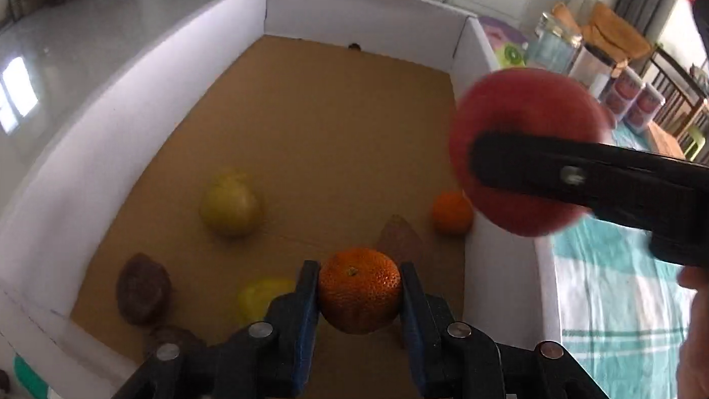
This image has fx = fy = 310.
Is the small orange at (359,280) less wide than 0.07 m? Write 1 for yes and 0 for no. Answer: 1
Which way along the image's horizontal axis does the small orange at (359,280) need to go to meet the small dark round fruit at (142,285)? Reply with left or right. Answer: Left.
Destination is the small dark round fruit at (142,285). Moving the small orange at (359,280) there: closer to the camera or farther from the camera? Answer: Farther.
